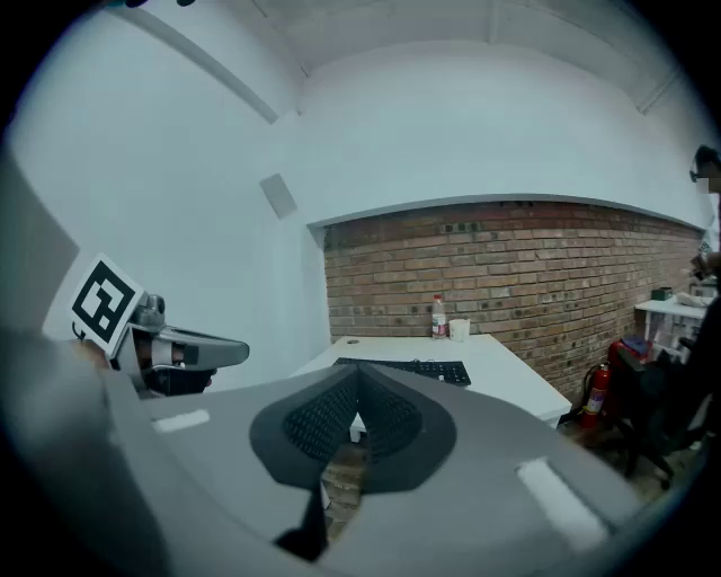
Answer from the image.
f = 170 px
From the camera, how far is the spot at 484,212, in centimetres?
73.2
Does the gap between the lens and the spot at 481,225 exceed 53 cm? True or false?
true
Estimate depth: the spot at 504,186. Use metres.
0.575
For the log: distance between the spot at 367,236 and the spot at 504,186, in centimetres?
72.6
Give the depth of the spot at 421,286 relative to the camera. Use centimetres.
84.7
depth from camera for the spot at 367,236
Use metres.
0.935
